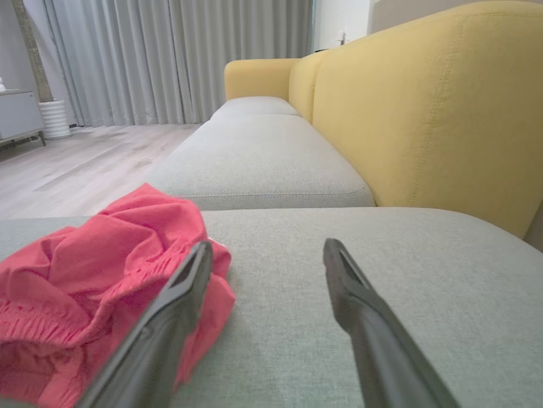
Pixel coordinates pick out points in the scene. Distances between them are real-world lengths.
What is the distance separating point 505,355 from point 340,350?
4.85 inches

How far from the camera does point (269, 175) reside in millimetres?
634

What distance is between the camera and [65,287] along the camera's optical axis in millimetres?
158

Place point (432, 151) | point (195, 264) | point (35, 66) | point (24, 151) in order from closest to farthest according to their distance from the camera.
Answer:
point (195, 264) < point (432, 151) < point (24, 151) < point (35, 66)

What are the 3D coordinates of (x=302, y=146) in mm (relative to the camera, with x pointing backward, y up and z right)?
(-850, 170, 91)

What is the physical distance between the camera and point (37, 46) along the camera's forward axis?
9.366ft

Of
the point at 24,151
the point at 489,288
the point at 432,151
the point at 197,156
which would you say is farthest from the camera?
the point at 24,151

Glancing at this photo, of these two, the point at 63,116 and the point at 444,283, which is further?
the point at 63,116

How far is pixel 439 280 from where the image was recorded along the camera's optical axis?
271mm

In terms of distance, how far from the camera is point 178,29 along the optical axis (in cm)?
317.8

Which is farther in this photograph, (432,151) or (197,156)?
(197,156)

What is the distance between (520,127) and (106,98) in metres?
3.961

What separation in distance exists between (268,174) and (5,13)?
352.1cm

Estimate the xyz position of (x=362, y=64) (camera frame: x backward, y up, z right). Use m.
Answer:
(-0.811, 0.387, 0.254)

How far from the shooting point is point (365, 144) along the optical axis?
0.745 meters

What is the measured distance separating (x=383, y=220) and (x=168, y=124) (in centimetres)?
356.7

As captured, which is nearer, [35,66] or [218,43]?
[35,66]

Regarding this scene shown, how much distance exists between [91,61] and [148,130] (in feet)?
3.594

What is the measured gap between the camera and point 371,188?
0.679 m

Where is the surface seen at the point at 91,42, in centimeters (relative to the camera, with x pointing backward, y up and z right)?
(-317.5, 182.6, -204.1)

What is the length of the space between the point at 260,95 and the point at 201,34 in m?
1.222

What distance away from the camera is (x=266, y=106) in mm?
1925

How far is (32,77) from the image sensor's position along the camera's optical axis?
281.1cm
